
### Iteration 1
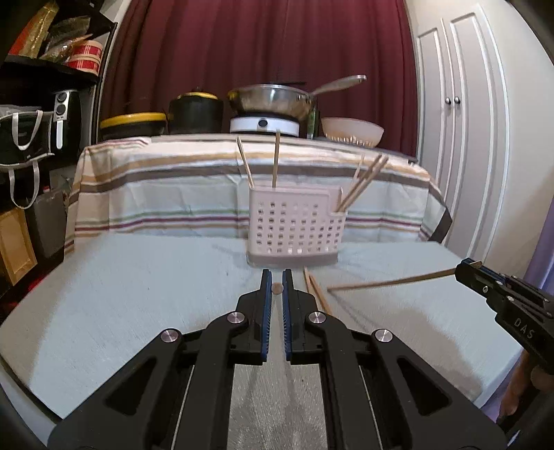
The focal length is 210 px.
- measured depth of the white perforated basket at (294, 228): 37.6 cm.
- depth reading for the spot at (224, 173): 53.6 cm.
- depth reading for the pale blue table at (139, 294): 26.4 cm.
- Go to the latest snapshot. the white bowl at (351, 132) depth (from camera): 61.4 cm.

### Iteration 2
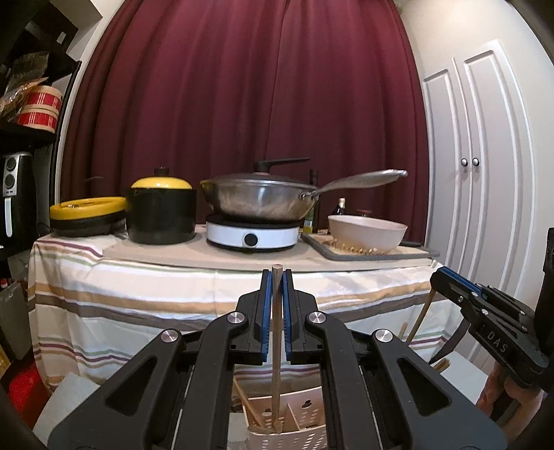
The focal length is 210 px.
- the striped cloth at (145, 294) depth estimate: 32.8 cm.
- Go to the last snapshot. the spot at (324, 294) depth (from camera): 39.2 cm.
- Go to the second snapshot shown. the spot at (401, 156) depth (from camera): 81.5 cm.
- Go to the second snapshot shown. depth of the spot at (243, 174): 47.6 cm.
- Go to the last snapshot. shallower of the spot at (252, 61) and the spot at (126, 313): The spot at (126, 313).
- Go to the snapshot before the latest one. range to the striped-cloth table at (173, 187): 53.7 cm.
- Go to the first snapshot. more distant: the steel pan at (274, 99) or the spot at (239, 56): The spot at (239, 56).
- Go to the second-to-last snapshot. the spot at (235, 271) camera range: 36.4 cm.
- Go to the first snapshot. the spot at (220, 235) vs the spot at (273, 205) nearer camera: The spot at (273, 205).
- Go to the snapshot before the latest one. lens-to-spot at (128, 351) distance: 16.7 cm.
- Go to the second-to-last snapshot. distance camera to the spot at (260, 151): 54.4 cm.
